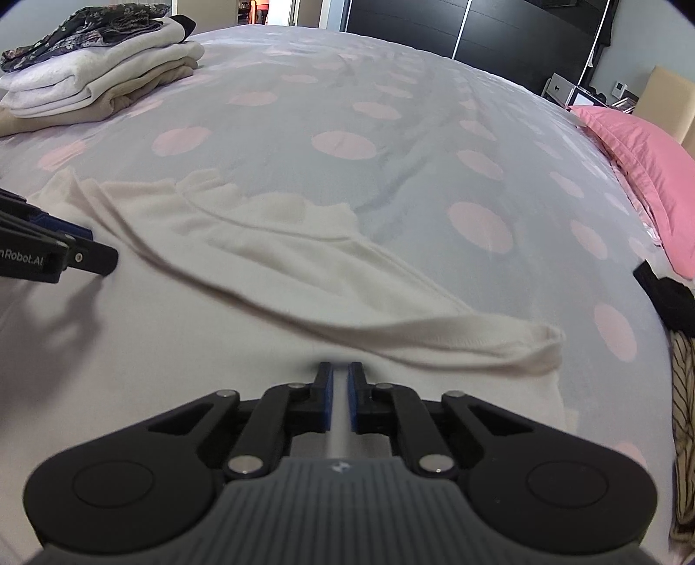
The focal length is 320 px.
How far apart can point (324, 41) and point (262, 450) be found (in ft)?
3.81

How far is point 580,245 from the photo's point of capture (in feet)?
1.06

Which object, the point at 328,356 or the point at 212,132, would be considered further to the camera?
the point at 212,132

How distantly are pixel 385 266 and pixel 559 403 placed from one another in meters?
0.14

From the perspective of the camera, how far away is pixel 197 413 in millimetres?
79

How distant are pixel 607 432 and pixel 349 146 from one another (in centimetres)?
38.1

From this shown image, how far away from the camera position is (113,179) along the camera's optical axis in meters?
0.25

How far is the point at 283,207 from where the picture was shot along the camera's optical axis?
0.791 feet

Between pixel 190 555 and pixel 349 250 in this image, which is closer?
pixel 190 555

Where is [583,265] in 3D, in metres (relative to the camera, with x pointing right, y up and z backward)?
(0.273, 0.032, -0.297)

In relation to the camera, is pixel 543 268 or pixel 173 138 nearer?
pixel 543 268

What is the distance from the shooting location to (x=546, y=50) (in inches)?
56.73

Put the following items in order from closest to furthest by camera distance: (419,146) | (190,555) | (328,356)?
(190,555) → (328,356) → (419,146)

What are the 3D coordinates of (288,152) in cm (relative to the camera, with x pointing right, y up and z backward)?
(-5.7, 14.7, -31.6)

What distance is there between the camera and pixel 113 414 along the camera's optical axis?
0.13m

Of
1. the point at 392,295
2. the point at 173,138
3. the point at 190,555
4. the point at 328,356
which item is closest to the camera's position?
the point at 190,555

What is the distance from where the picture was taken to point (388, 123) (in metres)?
0.41

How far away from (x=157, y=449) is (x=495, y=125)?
68.9cm

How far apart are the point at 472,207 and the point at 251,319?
0.26m

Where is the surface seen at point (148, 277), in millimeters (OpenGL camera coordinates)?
(-125, 10, -183)

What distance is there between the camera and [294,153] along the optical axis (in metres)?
0.32

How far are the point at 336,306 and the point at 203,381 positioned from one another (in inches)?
3.11

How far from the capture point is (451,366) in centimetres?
16.1
